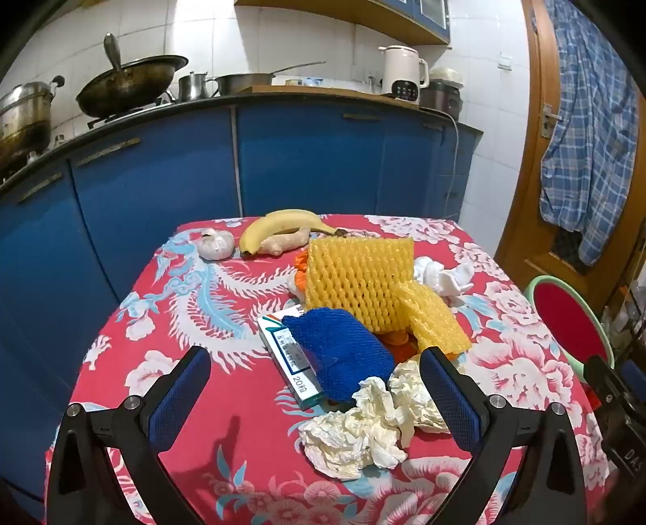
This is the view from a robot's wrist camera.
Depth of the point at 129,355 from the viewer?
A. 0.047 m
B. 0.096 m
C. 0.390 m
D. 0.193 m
D
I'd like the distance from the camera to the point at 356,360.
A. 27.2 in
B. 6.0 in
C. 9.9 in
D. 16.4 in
B
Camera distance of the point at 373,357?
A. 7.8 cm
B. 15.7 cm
B
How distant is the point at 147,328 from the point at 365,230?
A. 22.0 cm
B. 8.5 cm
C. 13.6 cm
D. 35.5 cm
D
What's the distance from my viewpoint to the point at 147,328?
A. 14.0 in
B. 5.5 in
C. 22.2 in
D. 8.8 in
D
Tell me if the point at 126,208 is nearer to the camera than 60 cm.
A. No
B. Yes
B
